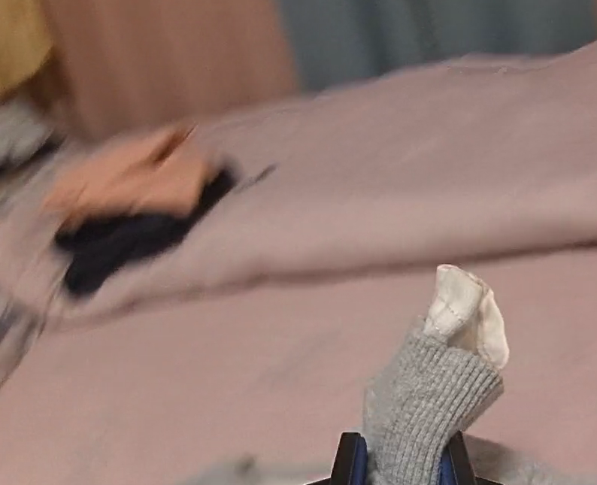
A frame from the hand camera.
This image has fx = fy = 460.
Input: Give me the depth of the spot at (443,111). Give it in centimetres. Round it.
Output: 79 cm.
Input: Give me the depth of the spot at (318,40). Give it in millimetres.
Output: 1183 mm.
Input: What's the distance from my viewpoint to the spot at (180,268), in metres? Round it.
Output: 0.64 m.
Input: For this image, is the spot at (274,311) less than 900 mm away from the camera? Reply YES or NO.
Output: YES.
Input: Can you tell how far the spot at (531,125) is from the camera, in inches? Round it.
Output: 24 in.
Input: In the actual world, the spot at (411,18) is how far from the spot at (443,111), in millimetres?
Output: 451 mm.
